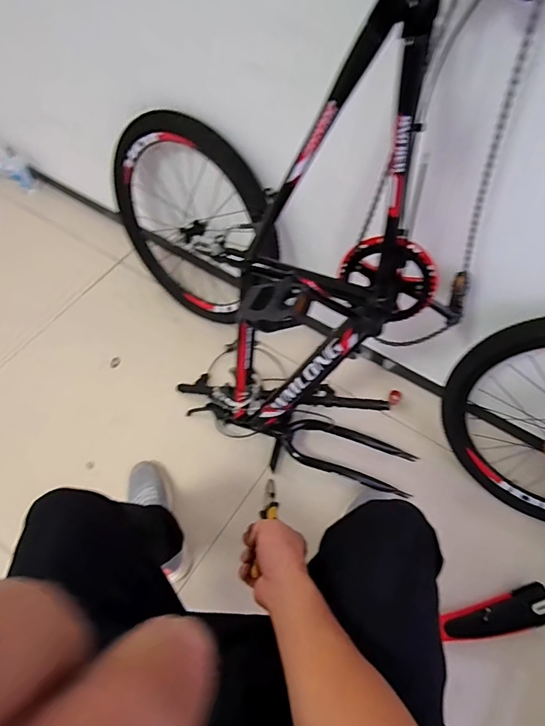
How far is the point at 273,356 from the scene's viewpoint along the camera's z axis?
1.268 meters

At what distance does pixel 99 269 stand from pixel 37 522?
1019 mm

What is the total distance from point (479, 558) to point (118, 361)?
3.588ft

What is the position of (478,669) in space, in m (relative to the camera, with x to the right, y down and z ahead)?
(0.439, 0.656, 0.870)

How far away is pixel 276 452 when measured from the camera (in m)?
1.086

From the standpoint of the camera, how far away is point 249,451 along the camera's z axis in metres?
1.098

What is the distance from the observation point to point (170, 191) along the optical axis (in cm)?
117.1

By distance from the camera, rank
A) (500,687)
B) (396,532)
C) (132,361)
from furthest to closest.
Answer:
1. (132,361)
2. (500,687)
3. (396,532)

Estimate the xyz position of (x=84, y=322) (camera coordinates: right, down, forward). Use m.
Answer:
(-0.566, -0.117, 1.332)

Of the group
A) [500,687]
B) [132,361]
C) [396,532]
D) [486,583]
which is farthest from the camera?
[132,361]

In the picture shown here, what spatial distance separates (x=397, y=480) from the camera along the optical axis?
3.569 ft

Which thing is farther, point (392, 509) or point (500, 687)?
point (500, 687)

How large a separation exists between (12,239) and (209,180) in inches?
56.68

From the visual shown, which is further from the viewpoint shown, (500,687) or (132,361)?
(132,361)

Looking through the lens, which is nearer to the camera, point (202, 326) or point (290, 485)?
point (290, 485)

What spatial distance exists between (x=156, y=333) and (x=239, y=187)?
0.504 metres

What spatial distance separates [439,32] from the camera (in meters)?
0.524

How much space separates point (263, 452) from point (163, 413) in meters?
0.297

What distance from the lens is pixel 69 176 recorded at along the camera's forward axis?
1.720 metres

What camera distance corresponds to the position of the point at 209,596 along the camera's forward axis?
3.050 ft

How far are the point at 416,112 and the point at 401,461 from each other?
0.781m

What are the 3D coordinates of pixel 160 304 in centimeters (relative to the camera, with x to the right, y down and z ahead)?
(-34.0, -17.4, 133.8)

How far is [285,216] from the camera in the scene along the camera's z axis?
1.013 meters
